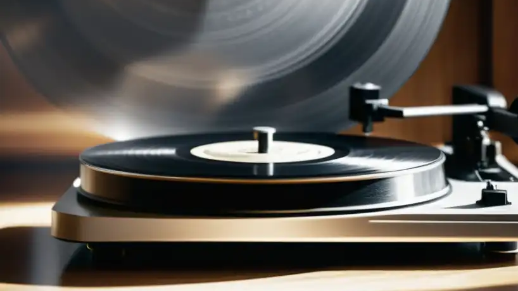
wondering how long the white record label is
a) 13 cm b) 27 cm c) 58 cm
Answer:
a
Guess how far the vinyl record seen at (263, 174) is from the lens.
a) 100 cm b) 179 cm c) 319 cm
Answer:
a
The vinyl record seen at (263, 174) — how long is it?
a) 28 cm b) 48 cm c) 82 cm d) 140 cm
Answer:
a
